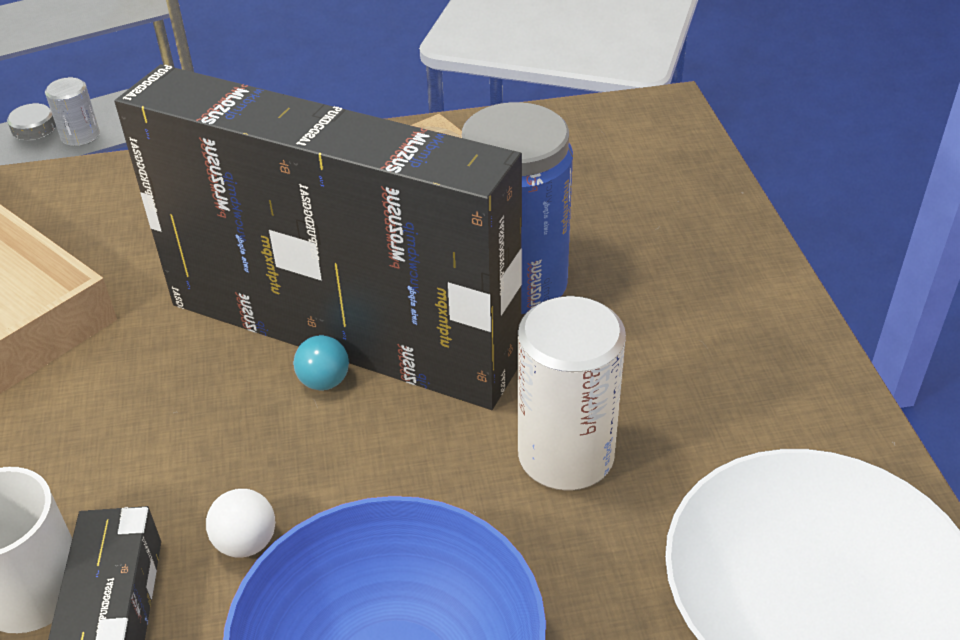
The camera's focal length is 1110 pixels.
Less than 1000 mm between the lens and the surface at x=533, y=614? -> Yes.
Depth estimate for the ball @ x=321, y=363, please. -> Approximately 787 mm.
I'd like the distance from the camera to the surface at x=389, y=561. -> Approximately 679 mm.
